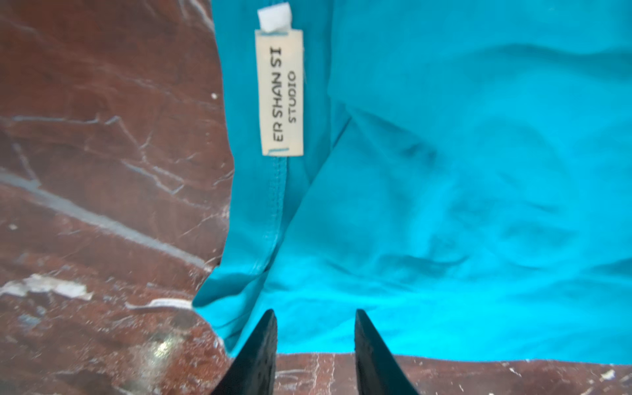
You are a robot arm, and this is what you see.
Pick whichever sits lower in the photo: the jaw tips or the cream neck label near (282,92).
The jaw tips.

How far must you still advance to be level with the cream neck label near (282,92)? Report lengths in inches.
1.0 inches.

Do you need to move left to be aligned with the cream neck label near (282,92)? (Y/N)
Y.

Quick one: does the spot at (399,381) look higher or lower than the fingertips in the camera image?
Lower.

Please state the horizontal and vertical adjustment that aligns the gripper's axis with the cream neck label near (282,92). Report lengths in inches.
Left 0.4 inches; up 3.3 inches.

